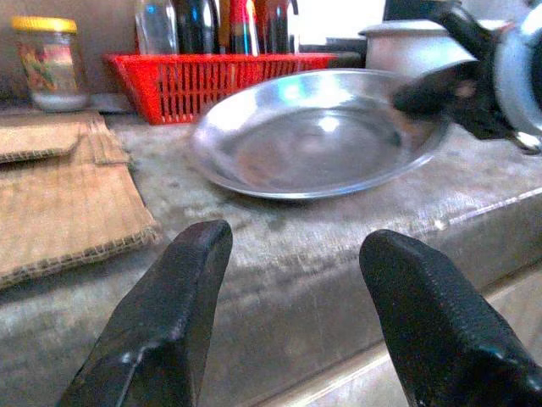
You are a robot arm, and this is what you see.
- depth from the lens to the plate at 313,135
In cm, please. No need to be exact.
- 30 centimetres.
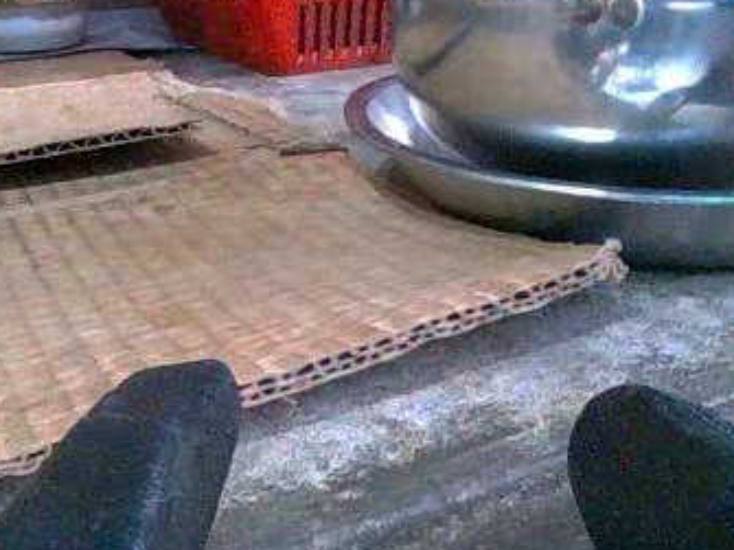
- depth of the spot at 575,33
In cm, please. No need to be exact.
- 19 centimetres.
